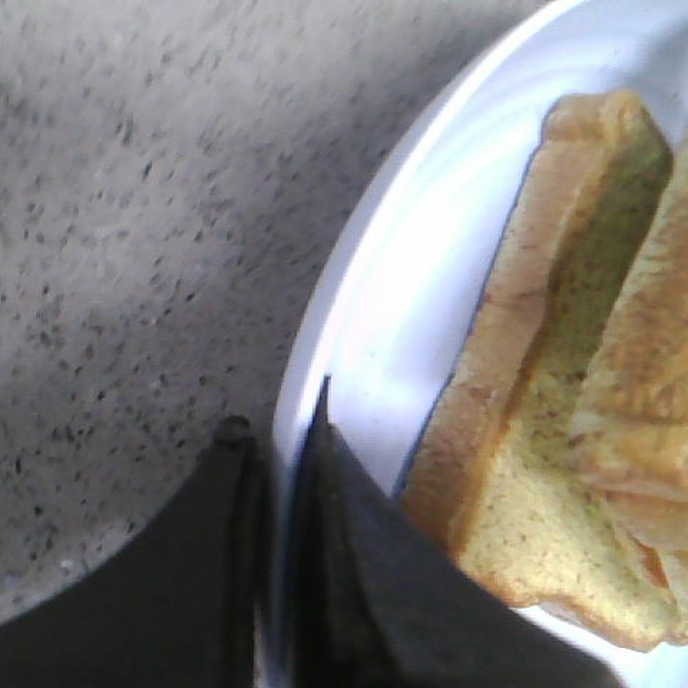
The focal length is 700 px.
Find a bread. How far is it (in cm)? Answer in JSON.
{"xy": [493, 493], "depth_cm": 14.8}
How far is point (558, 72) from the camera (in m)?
0.161
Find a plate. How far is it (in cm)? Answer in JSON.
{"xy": [394, 297], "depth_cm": 15.0}
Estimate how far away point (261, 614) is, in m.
0.108
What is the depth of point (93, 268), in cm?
16.9
